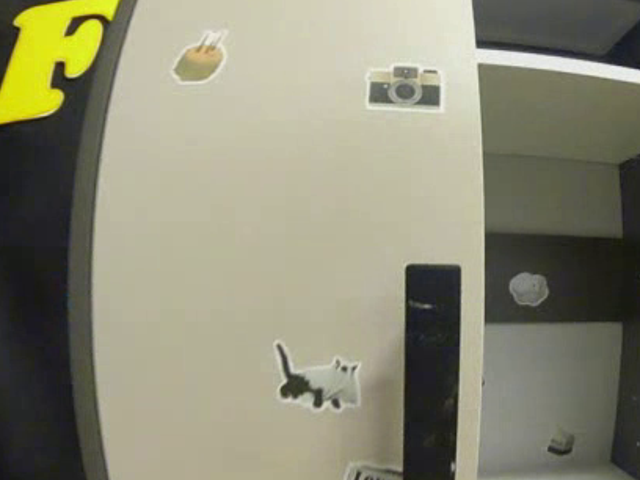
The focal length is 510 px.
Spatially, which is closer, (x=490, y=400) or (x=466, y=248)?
(x=466, y=248)

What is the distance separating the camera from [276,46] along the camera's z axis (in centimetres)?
32.4

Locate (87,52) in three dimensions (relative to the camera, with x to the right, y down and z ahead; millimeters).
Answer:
(-428, -400, 792)

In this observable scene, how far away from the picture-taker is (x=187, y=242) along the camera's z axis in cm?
31.1

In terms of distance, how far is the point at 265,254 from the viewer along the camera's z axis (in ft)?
0.999

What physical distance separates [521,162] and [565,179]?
62 millimetres

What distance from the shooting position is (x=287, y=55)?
0.322m

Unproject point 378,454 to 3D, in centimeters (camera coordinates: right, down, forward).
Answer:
(3.4, 14.8, 28.0)

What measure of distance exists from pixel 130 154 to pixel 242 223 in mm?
101

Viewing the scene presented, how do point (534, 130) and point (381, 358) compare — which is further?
point (534, 130)

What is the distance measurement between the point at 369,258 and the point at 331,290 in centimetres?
3.2

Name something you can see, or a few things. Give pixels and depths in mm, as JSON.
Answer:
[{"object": "white shelf", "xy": [598, 102], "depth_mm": 384}]

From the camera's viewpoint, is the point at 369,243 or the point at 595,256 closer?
the point at 369,243

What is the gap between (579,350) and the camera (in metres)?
0.545

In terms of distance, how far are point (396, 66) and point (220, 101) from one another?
117 millimetres

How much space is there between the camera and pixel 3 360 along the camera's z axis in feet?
2.345

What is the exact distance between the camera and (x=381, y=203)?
300mm

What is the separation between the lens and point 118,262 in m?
0.315
